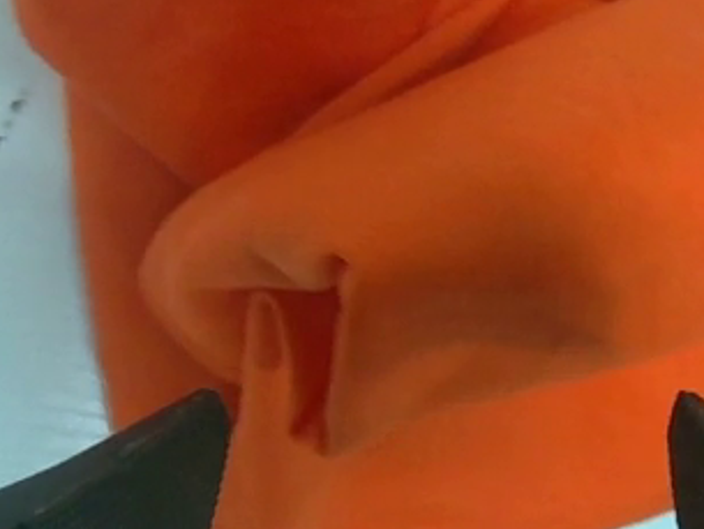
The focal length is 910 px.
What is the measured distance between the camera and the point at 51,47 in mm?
178

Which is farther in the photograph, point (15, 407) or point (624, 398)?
point (624, 398)

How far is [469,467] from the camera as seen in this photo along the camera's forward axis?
24.8cm

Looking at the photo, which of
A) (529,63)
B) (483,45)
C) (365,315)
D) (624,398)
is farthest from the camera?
(624,398)

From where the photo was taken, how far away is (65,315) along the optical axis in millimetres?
219

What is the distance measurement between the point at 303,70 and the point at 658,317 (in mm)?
91

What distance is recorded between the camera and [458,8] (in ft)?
0.67

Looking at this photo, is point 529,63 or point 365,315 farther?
point 529,63

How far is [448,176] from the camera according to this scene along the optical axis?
149 mm

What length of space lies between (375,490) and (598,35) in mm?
130

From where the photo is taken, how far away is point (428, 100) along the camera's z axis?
164 millimetres

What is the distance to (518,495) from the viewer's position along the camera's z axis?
10.09 inches

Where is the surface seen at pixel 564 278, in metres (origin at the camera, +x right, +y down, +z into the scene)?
(0.035, 0.002, 0.146)

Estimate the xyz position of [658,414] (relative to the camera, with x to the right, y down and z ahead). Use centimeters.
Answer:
(9.5, 4.6, 26.8)

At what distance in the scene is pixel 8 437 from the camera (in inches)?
8.75

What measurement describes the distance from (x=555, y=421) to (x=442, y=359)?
0.383 feet

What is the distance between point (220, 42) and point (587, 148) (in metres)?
0.08

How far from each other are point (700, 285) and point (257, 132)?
9.8 centimetres

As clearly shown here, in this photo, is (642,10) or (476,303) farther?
(642,10)

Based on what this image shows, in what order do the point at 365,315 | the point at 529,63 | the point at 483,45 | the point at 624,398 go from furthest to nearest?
the point at 624,398 → the point at 483,45 → the point at 529,63 → the point at 365,315

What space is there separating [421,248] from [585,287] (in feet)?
0.09

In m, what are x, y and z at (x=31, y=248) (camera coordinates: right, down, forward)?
(-0.070, -0.003, 0.211)

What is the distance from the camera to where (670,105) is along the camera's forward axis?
159 mm
